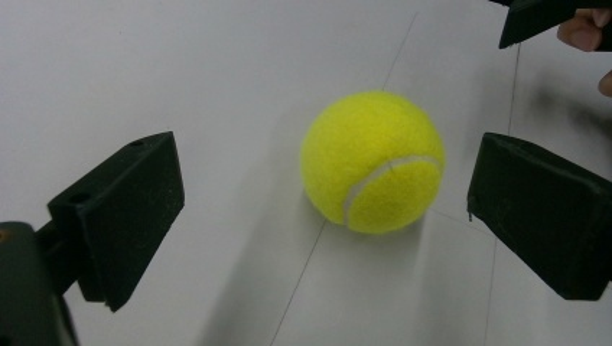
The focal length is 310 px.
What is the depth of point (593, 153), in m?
0.22
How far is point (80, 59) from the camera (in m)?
0.21
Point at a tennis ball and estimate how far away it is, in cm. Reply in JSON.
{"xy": [373, 147], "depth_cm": 12.0}
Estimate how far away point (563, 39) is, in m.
0.18
